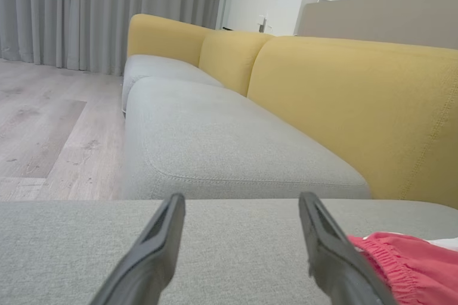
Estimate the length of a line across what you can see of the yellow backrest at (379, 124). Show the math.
Real size: about 41.6 cm
Edges: (370, 189), (391, 44)
Size in the image = sqrt((391 - 370)^2 + (189 - 44)^2) = 147 px
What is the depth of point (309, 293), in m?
0.251
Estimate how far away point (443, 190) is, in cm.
72.1
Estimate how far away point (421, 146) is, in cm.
67.1
